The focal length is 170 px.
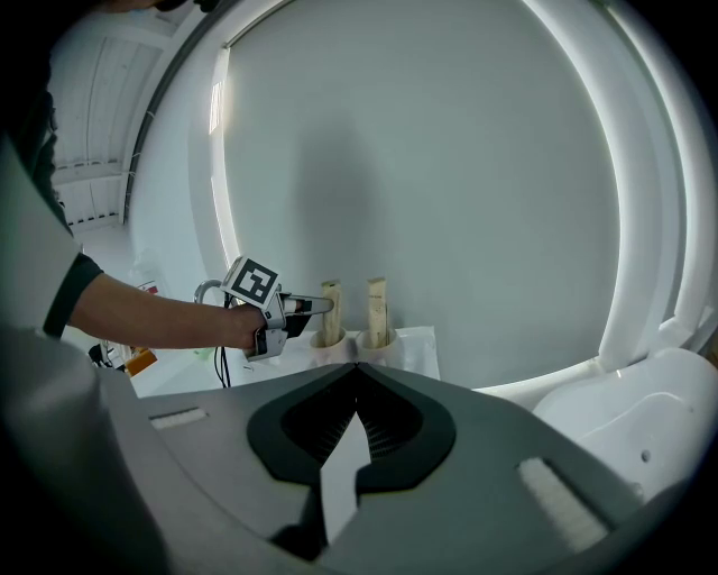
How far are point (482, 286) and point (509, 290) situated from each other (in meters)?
0.087

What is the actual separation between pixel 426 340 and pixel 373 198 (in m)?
0.380

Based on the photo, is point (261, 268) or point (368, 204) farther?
point (368, 204)

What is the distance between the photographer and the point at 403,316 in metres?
0.500

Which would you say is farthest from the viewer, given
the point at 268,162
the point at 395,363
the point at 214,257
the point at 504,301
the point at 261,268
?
the point at 214,257

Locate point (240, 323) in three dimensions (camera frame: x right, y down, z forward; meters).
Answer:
(-0.180, 0.062, 0.220)

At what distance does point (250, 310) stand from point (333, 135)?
50.6cm

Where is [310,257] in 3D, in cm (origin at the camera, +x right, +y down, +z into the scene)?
(-16.4, -8.1, 53.6)

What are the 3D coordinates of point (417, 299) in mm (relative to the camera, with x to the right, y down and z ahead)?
(165, 48, 473)

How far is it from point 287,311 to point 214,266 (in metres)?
0.547

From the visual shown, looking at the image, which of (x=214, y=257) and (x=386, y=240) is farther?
(x=214, y=257)

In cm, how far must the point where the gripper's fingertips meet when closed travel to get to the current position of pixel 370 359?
21.5

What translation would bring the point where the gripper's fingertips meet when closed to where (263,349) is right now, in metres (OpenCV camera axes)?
(-0.153, 0.057, 0.138)

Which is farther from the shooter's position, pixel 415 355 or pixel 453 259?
pixel 453 259

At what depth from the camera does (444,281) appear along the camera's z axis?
437 millimetres

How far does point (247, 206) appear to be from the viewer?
1.828ft

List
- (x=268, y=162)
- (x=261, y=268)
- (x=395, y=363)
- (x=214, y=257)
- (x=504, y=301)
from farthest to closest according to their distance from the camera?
1. (x=214, y=257)
2. (x=268, y=162)
3. (x=504, y=301)
4. (x=395, y=363)
5. (x=261, y=268)

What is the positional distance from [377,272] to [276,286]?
11.93 inches

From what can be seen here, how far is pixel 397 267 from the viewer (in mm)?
464

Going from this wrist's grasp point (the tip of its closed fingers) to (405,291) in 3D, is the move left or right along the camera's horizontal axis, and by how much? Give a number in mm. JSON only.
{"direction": "right", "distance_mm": 136}

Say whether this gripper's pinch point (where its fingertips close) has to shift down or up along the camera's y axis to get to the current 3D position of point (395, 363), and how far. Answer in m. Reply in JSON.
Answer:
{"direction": "down", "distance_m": 0.099}

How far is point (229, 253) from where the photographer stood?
61.6 cm

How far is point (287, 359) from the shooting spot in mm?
410

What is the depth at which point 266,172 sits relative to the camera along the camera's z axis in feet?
1.613

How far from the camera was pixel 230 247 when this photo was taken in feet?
2.032

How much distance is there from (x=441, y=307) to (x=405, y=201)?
30.8cm

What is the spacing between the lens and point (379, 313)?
33.2cm
